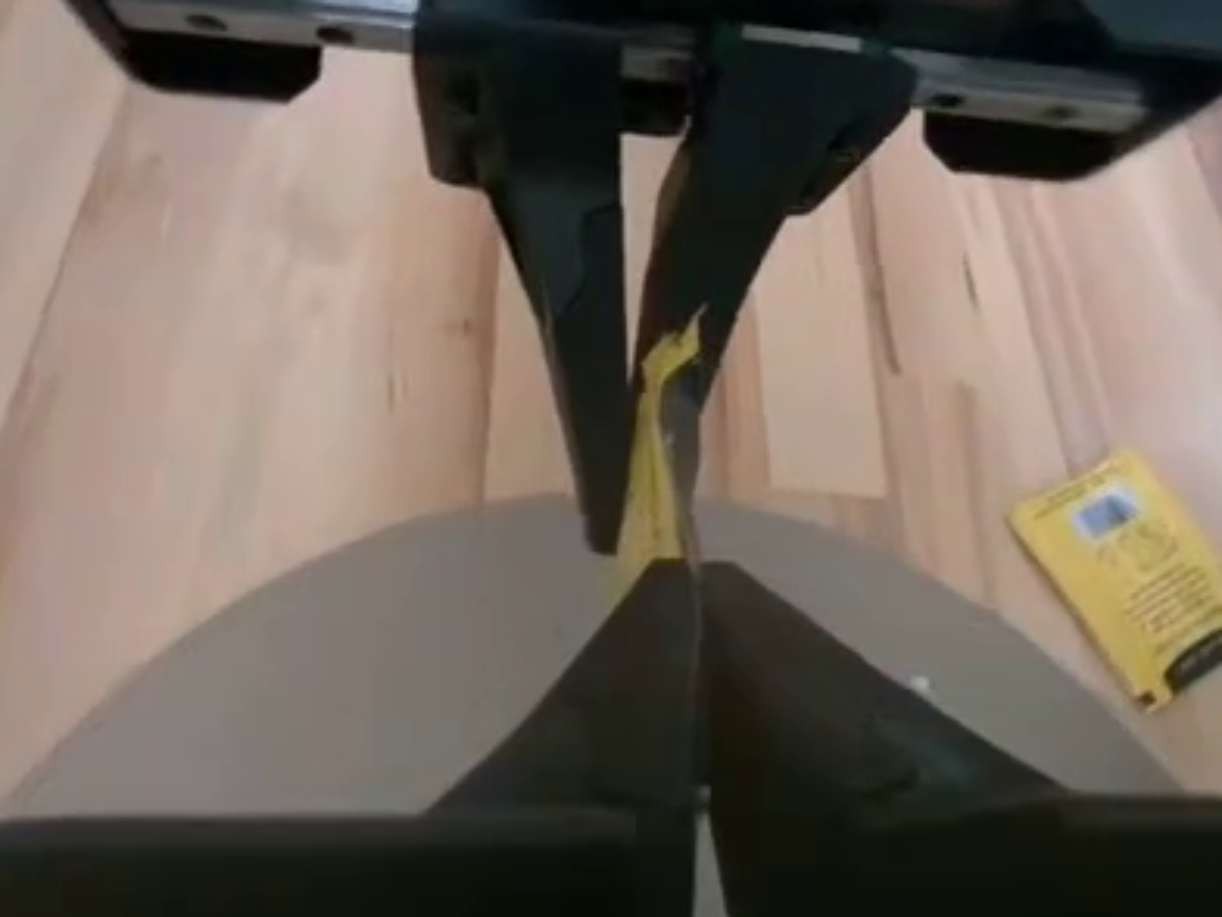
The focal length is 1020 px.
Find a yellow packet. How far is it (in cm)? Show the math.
Pixel: (1114, 538)
Edge pixels: (1073, 481), (1206, 670)
Apparent size = √((1206 - 1073)² + (670 - 481)²) = 231 px
Physical size ≈ 7.2 cm
Distance from the camera = focal length × physical size / apparent size = 1020 × 7.2 / 231 = 31.8 cm
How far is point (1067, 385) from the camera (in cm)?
38.2
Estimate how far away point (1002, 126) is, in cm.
19.1
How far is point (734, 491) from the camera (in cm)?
32.8
